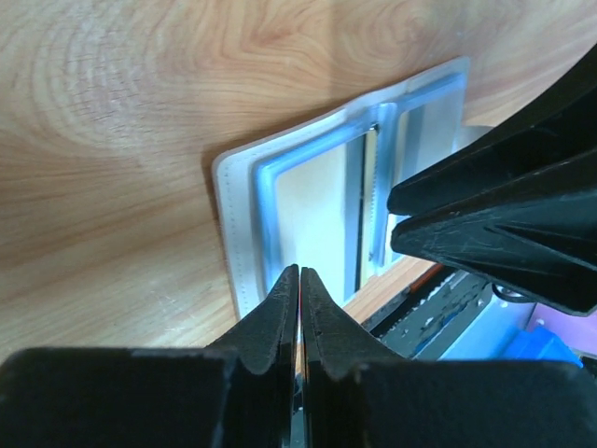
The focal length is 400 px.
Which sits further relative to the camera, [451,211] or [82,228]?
[451,211]

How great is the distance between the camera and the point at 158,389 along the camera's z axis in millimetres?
32

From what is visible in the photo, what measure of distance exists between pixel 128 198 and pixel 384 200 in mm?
121

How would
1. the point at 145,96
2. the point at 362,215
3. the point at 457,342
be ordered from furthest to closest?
the point at 457,342
the point at 362,215
the point at 145,96

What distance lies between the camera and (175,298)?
139 mm

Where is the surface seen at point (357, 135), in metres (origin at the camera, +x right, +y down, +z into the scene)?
(0.024, -0.035, 0.161)

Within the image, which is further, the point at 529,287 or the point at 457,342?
the point at 457,342

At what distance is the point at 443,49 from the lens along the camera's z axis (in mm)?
193

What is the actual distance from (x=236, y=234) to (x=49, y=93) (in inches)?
2.74

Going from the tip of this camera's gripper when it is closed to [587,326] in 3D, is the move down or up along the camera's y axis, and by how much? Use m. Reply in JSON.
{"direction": "down", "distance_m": 0.171}

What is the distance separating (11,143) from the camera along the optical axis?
0.291 feet

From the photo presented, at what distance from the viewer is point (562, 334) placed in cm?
76.2

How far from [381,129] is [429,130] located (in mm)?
39

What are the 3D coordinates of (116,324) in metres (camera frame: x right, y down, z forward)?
(-0.057, 0.031, 0.126)

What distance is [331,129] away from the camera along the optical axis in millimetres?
152

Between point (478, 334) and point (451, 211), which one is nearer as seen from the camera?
point (451, 211)

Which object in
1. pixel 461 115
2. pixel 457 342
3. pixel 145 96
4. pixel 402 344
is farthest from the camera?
pixel 457 342

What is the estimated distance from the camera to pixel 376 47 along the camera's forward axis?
159 mm

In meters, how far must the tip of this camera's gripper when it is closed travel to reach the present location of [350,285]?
0.06

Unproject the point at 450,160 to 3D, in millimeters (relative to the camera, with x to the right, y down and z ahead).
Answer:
(62, -26, 165)

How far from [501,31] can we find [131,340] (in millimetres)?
244

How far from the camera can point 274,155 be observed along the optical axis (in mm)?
136

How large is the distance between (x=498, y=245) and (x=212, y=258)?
0.351 ft

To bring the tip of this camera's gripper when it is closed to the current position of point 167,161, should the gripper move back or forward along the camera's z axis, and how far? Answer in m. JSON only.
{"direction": "back", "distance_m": 0.033}

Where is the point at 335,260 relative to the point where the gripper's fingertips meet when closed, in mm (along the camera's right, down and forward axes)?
(17, -2, 36)

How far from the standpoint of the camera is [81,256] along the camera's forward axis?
0.11 m
